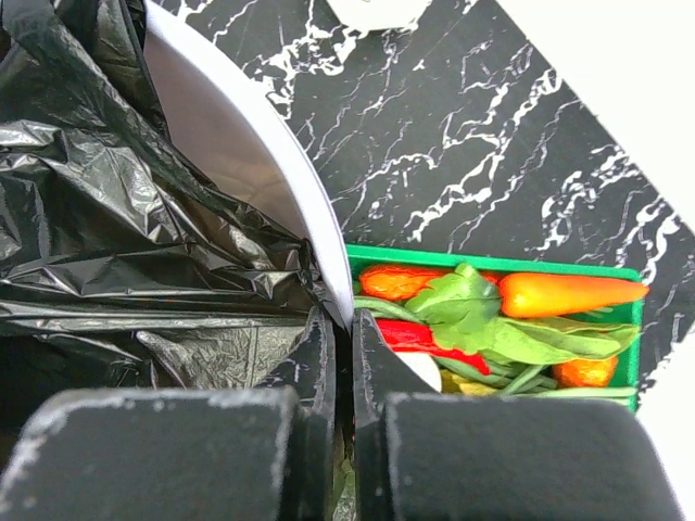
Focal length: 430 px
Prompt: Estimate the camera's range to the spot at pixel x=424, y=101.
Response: 47 centimetres

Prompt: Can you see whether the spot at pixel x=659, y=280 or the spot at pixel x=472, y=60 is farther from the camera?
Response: the spot at pixel x=659, y=280

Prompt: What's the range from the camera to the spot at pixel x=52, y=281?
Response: 17 centimetres

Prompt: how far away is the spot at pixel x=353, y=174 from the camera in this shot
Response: 45 centimetres

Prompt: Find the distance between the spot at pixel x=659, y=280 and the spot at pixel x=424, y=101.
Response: 40 centimetres

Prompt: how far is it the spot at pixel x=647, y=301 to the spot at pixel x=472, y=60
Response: 38 centimetres

